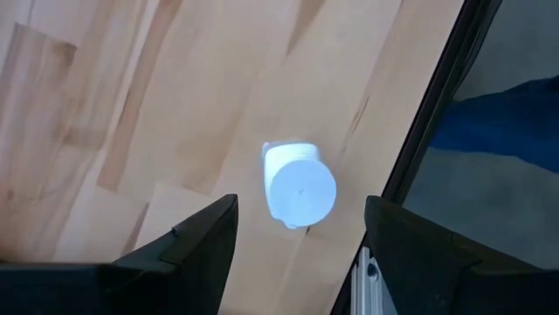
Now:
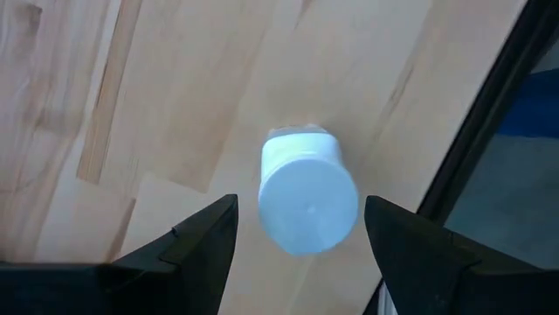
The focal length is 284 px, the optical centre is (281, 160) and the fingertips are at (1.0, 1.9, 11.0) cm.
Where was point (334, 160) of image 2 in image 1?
[320, 161]
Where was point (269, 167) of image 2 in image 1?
[272, 168]
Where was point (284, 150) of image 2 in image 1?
[282, 154]
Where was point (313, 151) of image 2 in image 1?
[304, 155]
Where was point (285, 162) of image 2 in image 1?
[285, 163]
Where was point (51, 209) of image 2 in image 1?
[72, 214]
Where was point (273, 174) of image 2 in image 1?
[277, 172]
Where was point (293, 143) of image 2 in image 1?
[290, 150]
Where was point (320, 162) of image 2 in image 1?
[311, 162]
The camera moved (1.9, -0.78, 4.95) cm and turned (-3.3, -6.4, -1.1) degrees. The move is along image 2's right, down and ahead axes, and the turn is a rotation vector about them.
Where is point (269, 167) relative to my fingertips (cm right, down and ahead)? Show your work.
In image 1: (272, 168)
Lens distortion: small
Without the rotation = (272, 168) rotated by (3.3, 6.4, 1.1) degrees = (304, 152)
Parallax in x = 304 - 269 = 35 px
Pixels from centre = 304 - 281 = 23 px
Depth = (focal length * move right - pixels from centre * move ahead) / parallax = (284 * 1.9 - 23 * 4.95) / 35 = (539.6 - 113.85) / 35 = 425.75 / 35 = 12.2 cm
Right of the camera = (x - centre x) * depth / focal length = (269 - 281) * 12.2 / 284 = -0.5 cm
Down from the camera = (y - centre y) * depth / focal length = (167 - 160) * 12.2 / 284 = 0.3 cm
From the fingertips = (right, down, depth) - fingertips = (-0.5, 0.3, 12.2) - (1.0, 1.9, 11.0) = (-1.5, -1.6, 1.2) cm
If I closed now, would that point be between the fingertips? no
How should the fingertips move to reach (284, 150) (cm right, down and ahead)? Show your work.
In image 1: (282, 154)
Lens distortion: small
Without the rotation = (282, 154) rotated by (3.3, 6.4, 1.1) degrees = (314, 138)
Parallax in x = 314 - 284 = 30 px
Pixels from centre = 314 - 281 = 33 px
Depth = (focal length * move right - pixels from centre * move ahead) / parallax = (284 * 1.9 - 33 * 4.95) / 30 = (539.6 - 163.35) / 30 = 376.25 / 30 = 12.5 cm
Right of the camera = (x - centre x) * depth / focal length = (284 - 281) * 12.5 / 284 = 0.1 cm
Down from the camera = (y - centre y) * depth / focal length = (150 - 160) * 12.5 / 284 = -0.4 cm
From the fingertips = (right, down, depth) - fingertips = (0.1, -0.4, 12.5) - (1.0, 1.9, 11.0) = (-0.9, -2.3, 1.5) cm
If I closed now, would that point be between the fingertips? no
